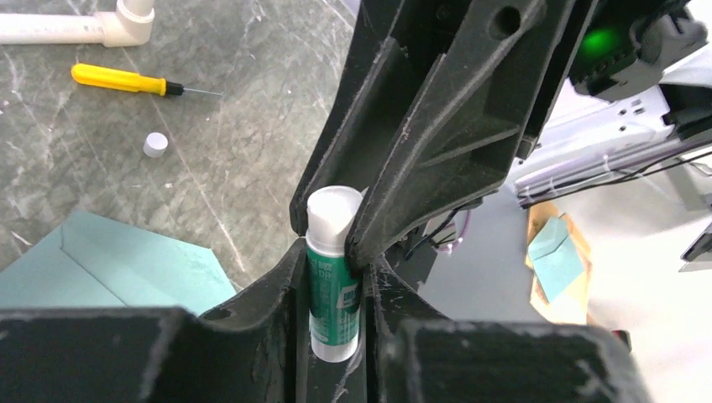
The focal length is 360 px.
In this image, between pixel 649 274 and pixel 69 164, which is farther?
pixel 649 274

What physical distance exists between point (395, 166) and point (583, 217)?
110.1 cm

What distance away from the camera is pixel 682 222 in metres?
0.914

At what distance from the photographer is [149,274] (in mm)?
333

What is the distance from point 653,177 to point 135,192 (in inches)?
34.06

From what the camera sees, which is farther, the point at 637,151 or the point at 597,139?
the point at 637,151

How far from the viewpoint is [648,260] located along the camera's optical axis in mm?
1043

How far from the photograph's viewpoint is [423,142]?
103 mm

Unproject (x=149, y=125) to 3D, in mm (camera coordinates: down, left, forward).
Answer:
(-84, 221, 388)

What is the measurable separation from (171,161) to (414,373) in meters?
0.416

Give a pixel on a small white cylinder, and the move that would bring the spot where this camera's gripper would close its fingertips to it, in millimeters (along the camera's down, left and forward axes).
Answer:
[154,143], offset (-78, 197, 216)

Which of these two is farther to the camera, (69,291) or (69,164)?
(69,164)

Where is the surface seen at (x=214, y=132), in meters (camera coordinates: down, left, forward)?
(-0.085, 0.167, 0.430)

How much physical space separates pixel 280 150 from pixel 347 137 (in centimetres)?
37.6

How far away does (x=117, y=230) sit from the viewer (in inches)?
12.99

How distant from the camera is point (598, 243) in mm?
1059

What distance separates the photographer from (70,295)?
301 millimetres

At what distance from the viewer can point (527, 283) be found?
0.732 metres

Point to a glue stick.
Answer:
(335,303)

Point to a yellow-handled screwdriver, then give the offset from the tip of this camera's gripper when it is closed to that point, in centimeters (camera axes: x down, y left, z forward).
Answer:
[126, 80], offset (-14.5, 23.0, 22.2)
